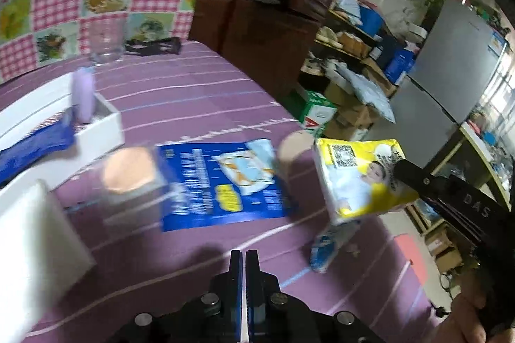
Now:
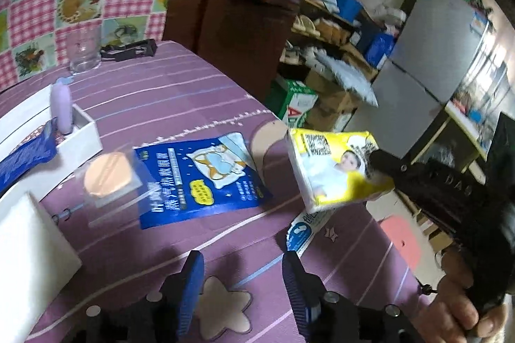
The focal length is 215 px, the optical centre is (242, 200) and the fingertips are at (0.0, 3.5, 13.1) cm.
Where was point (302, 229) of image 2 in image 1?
[327, 243]
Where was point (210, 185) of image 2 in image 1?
[237, 190]
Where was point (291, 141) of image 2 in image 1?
[318, 151]
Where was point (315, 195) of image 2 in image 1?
[339, 208]
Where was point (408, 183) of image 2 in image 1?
[431, 196]
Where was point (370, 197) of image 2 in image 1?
[393, 209]
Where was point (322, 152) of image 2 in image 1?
[348, 164]
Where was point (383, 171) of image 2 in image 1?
[407, 183]
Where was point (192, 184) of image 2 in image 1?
[218, 188]
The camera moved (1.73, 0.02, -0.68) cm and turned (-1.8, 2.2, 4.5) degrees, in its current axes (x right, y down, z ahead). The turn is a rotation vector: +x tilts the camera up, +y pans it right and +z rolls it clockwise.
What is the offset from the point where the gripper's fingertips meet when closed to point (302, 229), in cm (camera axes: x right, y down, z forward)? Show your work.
Match in image 1: (327, 243)
Lens distortion: too large to triangulate
Depth by eye ≈ 19.6 cm
Right of the camera ≈ 5.7 cm
Down from the camera ≈ 2.7 cm
From the fingertips = (right, down, depth) - fingertips = (5.7, 2.7, 19.6) - (0.0, 3.5, 13.1) = (5.7, -0.8, 6.5) cm
Would closing now pinch that exact spot? no
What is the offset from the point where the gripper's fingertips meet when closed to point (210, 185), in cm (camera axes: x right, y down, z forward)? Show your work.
Match in image 1: (237, 190)
Lens distortion: small
Without the rotation = (237, 190) rotated by (1.8, -2.2, -4.5) degrees = (228, 184)
Parallax in x = 228 - 210 = 18 px
Pixels from centre = 228 - 242 = -14 px
Depth = (focal length × move right - pixels from centre × move ahead) / parallax = (215 × 1.73 - (-14) × (-0.68)) / 18 = (371.95 - 9.52) / 18 = 362.43 / 18 = 20.1 cm
Right of the camera = (x - centre x) × depth / focal length = (210 - 242) × 20.1 / 215 = -3.0 cm
Down from the camera = (y - centre y) × depth / focal length = (185 - 200) × 20.1 / 215 = -1.4 cm
From the fingertips = (right, down, depth) - fingertips = (-3.0, -1.4, 20.1) - (0.0, 3.5, 13.1) = (-3.0, -4.9, 7.0) cm
Would closing now pinch that exact spot? no
